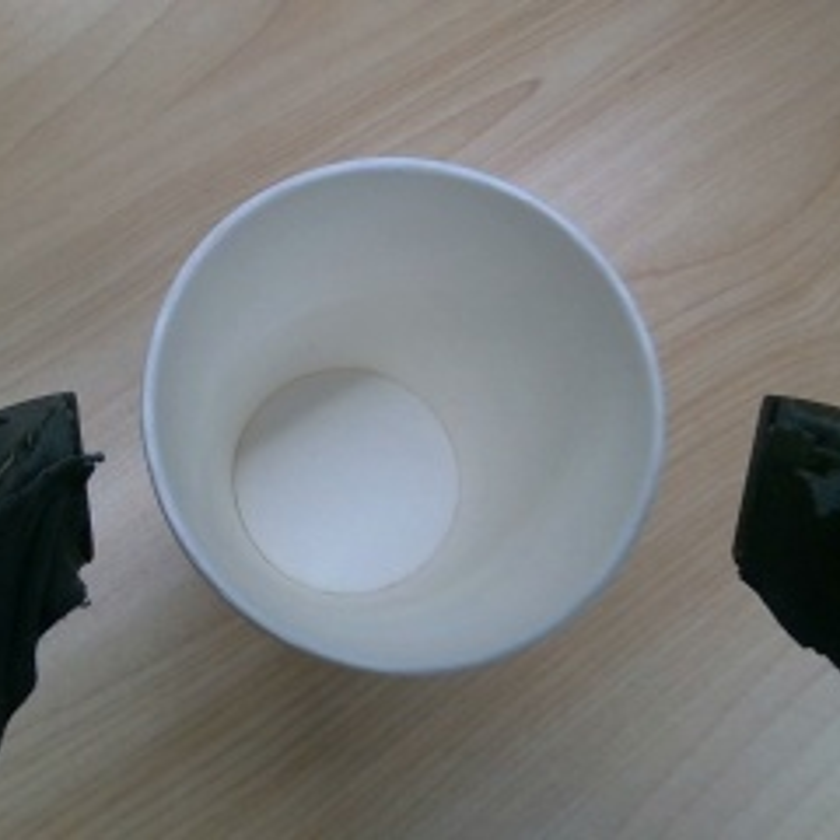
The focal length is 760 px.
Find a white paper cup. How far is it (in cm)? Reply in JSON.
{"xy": [404, 407], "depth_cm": 18.7}
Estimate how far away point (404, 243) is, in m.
0.126
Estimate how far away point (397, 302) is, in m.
0.148
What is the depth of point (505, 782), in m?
0.169
